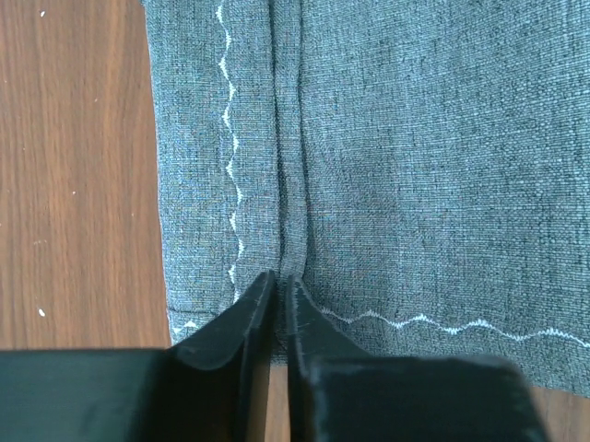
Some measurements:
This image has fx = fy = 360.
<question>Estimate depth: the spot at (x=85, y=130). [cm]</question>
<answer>21.3 centimeters</answer>
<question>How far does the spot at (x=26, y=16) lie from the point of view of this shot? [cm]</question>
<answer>22.3 centimeters</answer>
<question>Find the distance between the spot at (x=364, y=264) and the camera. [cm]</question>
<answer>15.0 centimeters</answer>
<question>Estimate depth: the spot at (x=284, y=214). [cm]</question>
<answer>15.5 centimeters</answer>
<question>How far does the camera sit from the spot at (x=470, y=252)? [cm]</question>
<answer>13.2 centimeters</answer>
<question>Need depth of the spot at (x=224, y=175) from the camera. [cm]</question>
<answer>15.5 centimeters</answer>
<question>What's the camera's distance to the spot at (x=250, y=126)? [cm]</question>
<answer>15.4 centimeters</answer>
